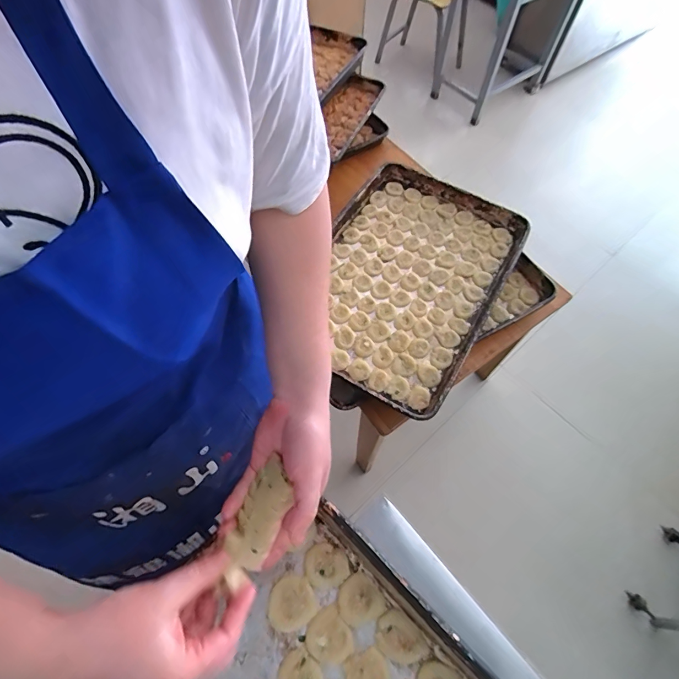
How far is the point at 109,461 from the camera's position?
32.3 cm

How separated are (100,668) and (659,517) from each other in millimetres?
1558

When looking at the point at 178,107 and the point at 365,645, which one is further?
the point at 365,645

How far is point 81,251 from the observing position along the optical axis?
0.164 meters

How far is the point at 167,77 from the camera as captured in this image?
0.583ft

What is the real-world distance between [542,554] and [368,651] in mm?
1267

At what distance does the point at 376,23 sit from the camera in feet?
7.668

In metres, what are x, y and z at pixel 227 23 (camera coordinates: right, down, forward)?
(-0.053, -0.149, 0.191)

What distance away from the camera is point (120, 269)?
0.592 feet

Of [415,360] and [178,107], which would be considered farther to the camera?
[415,360]

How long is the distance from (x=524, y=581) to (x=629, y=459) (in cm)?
54.8

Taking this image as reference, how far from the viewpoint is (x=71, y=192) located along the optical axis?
0.559ft

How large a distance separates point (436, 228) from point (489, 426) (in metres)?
0.871

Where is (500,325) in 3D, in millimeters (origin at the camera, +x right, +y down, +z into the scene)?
(365, -32, 919)

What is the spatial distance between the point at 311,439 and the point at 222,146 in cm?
23.0

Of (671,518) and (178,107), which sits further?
(671,518)

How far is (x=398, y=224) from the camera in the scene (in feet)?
3.354

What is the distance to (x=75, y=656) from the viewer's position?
25.8 centimetres

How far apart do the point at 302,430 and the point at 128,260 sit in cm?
20.9

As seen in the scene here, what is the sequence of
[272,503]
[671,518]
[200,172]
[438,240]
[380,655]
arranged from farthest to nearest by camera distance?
[671,518]
[438,240]
[380,655]
[272,503]
[200,172]

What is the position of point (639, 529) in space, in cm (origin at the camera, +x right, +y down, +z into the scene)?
(94.8, 60.0, 127.6)

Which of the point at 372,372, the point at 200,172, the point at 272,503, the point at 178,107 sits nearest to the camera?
the point at 178,107

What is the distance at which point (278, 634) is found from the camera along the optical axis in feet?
1.321
